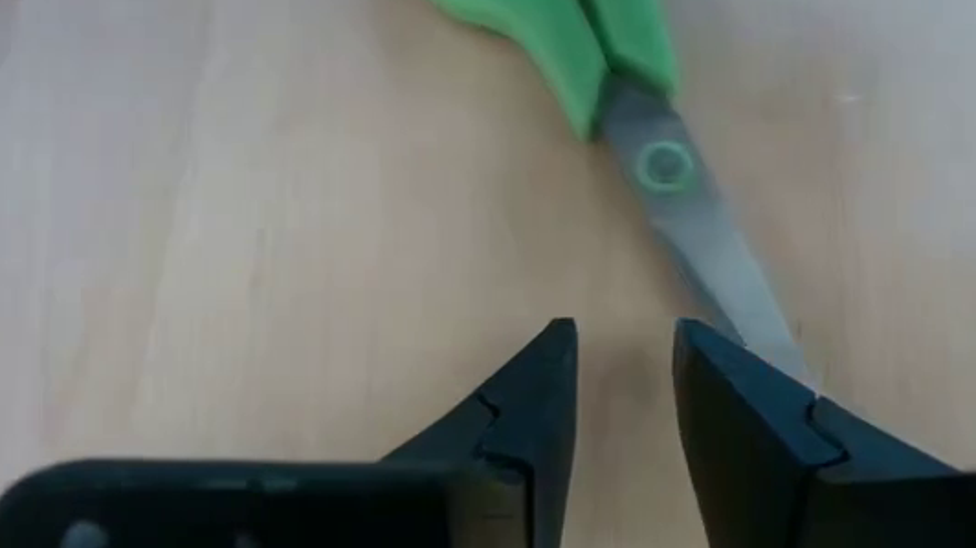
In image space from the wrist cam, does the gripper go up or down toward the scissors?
Shift up.

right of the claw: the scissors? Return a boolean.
false

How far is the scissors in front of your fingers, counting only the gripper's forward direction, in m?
About 0.036 metres, forward only.

